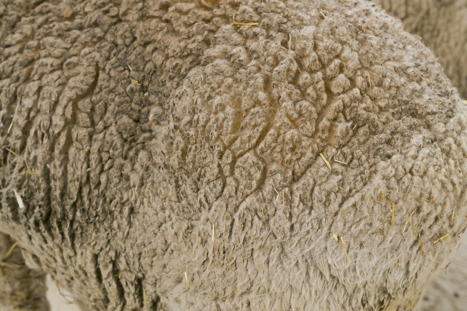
**Question:** What is the longest dimension of the yellow straw piece @ <241, 23>?
**Answer:** Maybe 4.0cm.

